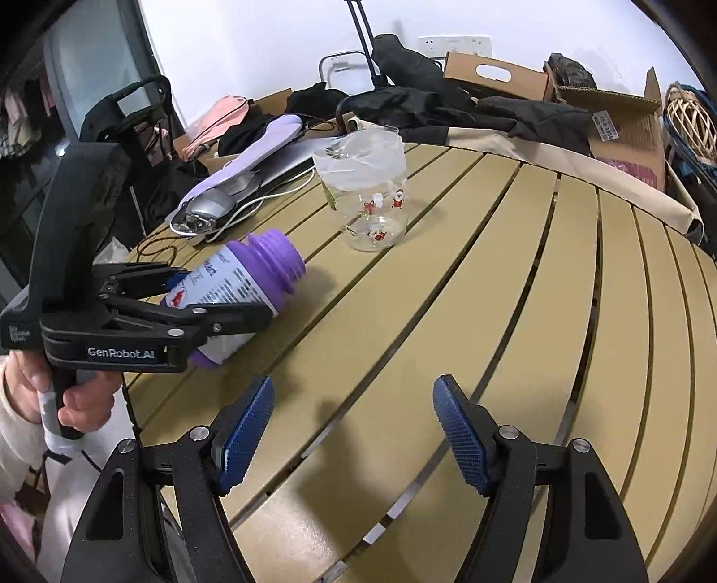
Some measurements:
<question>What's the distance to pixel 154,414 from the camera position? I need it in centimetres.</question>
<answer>17.1</answer>
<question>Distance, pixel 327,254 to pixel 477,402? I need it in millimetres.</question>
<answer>173</answer>
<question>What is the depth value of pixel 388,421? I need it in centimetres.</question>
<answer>13.8</answer>
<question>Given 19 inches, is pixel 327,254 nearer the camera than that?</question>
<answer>Yes.</answer>
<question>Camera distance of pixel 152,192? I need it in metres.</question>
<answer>0.762</answer>
